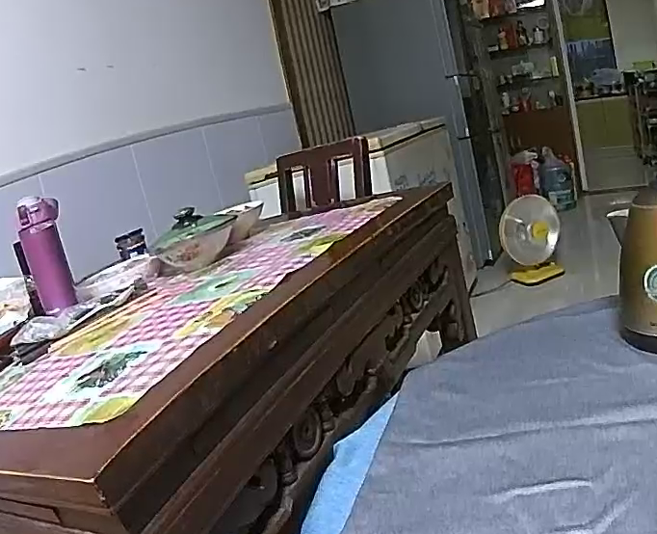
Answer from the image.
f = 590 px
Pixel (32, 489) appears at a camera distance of 428 mm.
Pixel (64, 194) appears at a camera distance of 1574 mm.
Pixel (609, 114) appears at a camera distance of 4645 mm.
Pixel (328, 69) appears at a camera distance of 3184 mm.
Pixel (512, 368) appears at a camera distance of 762 mm.
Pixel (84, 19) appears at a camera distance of 1668 mm.
